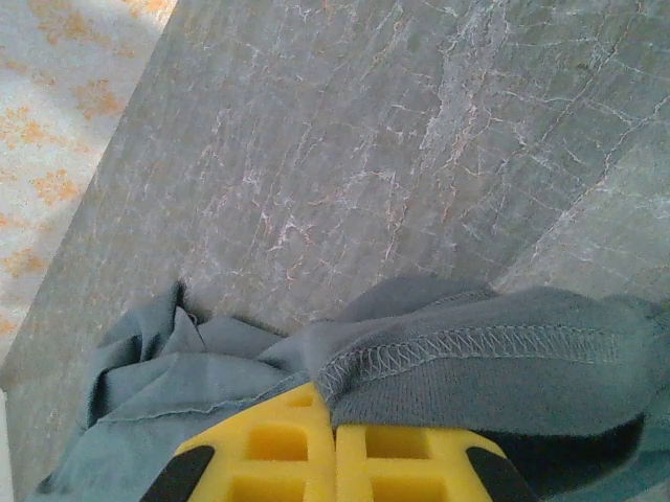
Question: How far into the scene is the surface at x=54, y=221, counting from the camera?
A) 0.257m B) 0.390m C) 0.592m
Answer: C

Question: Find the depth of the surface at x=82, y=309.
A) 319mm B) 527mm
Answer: B

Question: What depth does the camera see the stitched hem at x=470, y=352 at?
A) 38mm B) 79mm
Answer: B

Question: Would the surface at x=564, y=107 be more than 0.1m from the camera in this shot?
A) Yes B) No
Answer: A

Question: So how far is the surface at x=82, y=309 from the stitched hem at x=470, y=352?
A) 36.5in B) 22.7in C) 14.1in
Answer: B

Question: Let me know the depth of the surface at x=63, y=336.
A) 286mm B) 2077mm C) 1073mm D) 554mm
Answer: D

